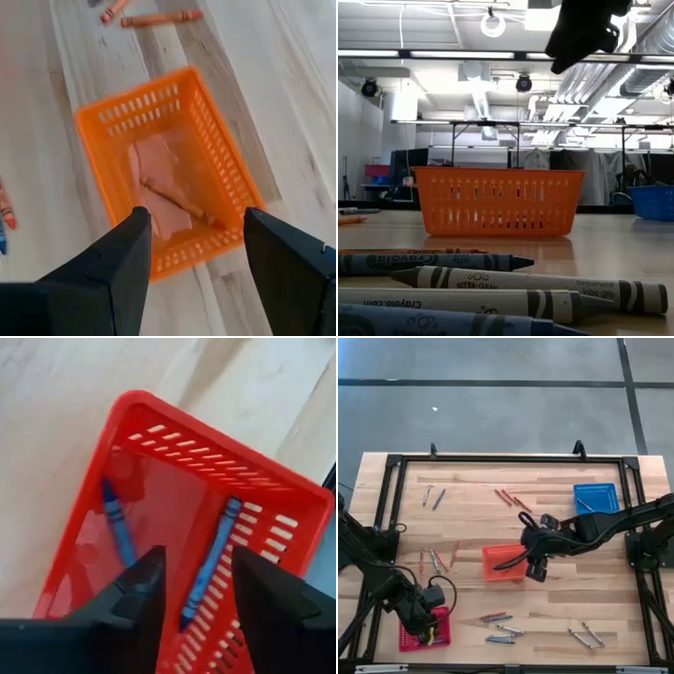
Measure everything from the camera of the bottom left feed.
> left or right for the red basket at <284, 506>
right
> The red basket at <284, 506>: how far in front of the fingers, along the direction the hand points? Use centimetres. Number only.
5.5
